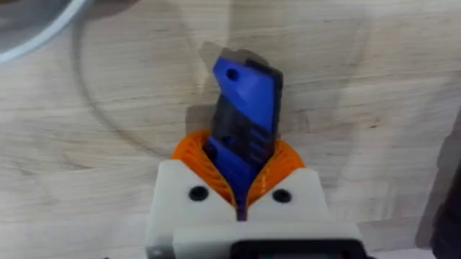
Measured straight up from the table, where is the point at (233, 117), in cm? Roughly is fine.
It's 5 cm up.

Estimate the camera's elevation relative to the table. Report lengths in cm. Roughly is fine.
The camera is at 18 cm.

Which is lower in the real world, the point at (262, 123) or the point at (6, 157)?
The point at (6, 157) is lower.

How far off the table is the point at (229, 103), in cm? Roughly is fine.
It's 4 cm up.

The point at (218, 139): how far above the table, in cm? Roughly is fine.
It's 5 cm up.

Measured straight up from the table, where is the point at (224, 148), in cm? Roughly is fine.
Its height is 5 cm.

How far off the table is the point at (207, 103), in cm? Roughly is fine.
It's 0 cm up.

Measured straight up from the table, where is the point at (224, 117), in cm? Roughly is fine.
Its height is 5 cm.

